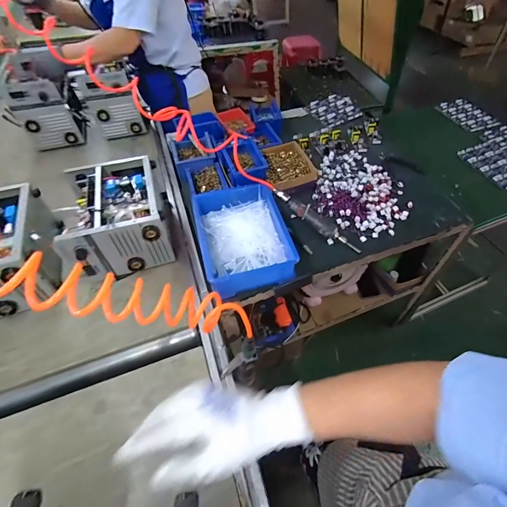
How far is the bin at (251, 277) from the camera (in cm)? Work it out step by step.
Opposite edges: (232, 188), (258, 289)
True span ~ 27.0 cm
Span in pixels = sqrt((258 - 232)**2 + (289 - 188)**2) = 104 px
Focal length ~ 300 px
Distance from the camera = focal length * true span / span in pixels = 300 * 27.0 / 104 = 77.9 cm
